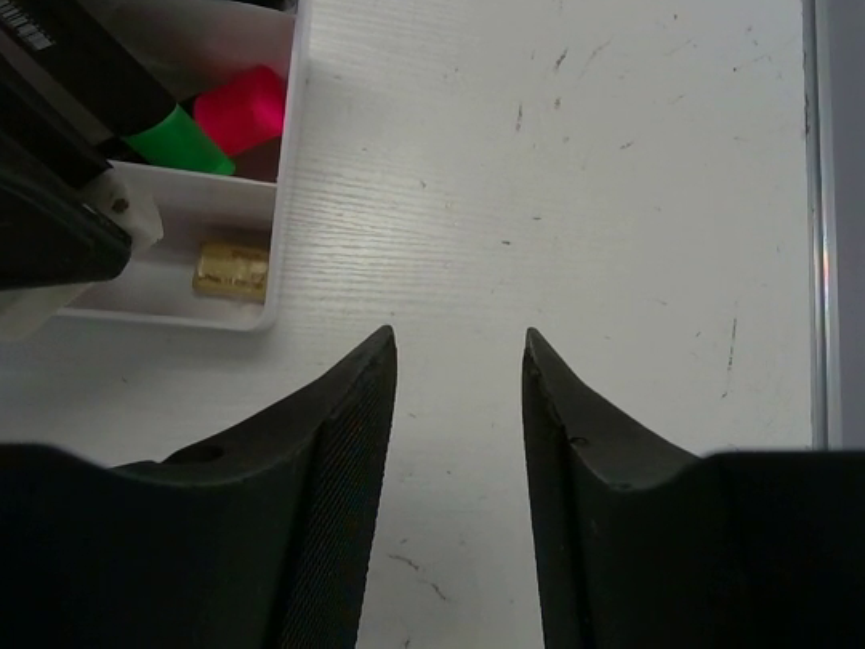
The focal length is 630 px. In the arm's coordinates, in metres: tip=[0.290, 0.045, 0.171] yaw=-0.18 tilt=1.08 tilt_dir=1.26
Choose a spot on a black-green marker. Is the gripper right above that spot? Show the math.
Black-green marker: pixel (29, 7)
Going straight down, the gripper lands at: (388, 363)
Gap right in the picture ≈ -0.117 m
Gap up in the picture ≈ 0.094 m
Picture right, in the arm's axes = (cos(yaw), sin(yaw)) = (cos(-0.18), sin(-0.18)) = (0.984, -0.179)
Picture up, in the arm's axes = (-sin(yaw), cos(yaw)) = (0.179, 0.984)
Move = gap right · picture right + gap up · picture up = -0.117 · (0.984, -0.179) + 0.094 · (0.179, 0.984) = (-0.098, 0.113) m
Goal = tip + move = (0.290, 0.045) + (-0.098, 0.113) = (0.192, 0.158) m
Length of the move = √((-0.098)² + 0.113²) = 0.150 m
Lined up (within 0.02 m)? 0.150 ≥ 0.02, so no
